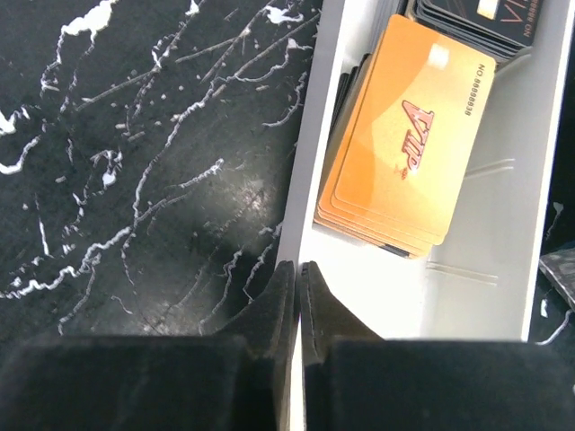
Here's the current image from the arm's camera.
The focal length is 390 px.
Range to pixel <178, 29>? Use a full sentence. From the lens, pixel <178, 29> is about 21.7 cm away.
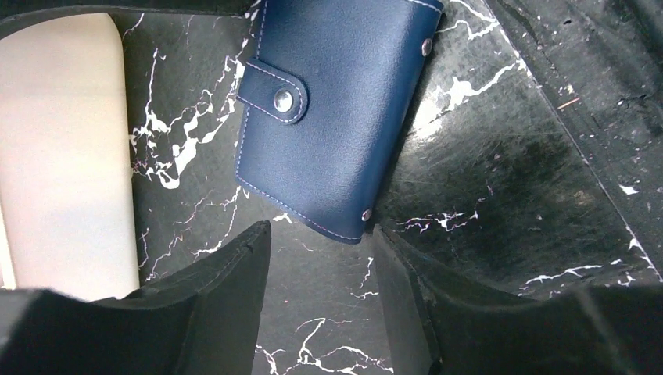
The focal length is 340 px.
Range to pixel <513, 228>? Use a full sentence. From the lens, pixel <513, 228> is about 13.4 cm away.
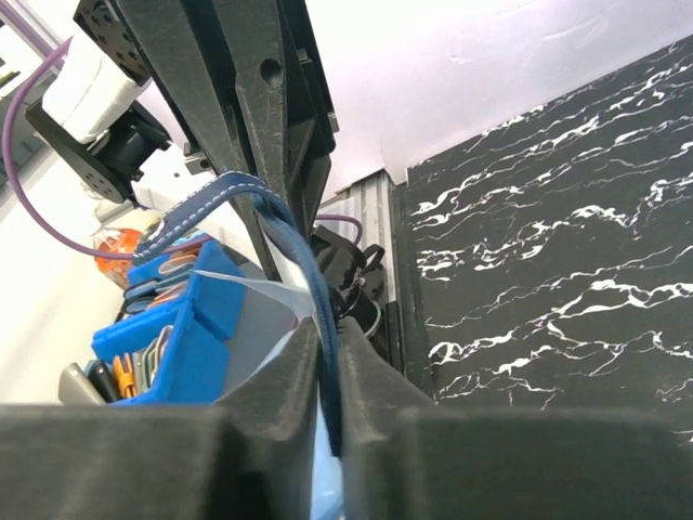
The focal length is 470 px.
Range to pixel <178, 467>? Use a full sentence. From the lens, pixel <178, 467> is about 3.0 cm away.
